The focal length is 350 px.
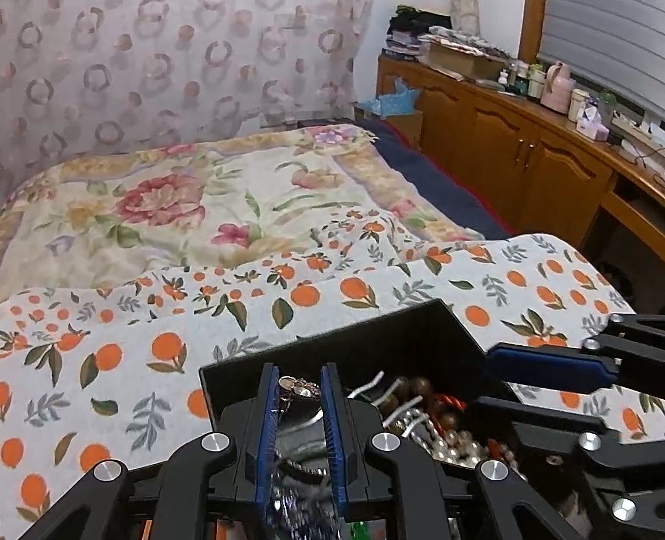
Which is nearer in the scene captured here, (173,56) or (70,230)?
(70,230)

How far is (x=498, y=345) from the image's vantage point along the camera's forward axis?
13.9 centimetres

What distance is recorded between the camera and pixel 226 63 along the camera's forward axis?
5.224 ft

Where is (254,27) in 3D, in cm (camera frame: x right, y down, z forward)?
(-38.0, -129.4, 152.4)

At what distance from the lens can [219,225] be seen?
0.80m

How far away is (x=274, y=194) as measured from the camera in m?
0.93

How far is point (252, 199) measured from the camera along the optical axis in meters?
0.91

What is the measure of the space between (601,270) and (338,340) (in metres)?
1.63

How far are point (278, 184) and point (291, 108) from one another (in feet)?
3.77

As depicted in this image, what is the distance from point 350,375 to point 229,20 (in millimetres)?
1924

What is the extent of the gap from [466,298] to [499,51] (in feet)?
5.58

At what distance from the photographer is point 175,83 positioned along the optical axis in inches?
60.30

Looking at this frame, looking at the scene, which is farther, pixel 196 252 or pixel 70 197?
pixel 70 197

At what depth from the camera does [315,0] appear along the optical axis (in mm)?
1521

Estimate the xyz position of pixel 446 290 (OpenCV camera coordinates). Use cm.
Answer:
(9.2, 1.6, 27.6)

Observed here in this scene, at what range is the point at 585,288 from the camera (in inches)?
11.84

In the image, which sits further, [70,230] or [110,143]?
[110,143]

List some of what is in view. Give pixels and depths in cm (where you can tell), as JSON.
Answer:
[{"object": "silver chain", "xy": [299, 388]}, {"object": "orange-print bedspread", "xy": [72, 384], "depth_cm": 17.5}, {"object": "black jewelry box", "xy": [330, 344], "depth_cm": 16.3}]
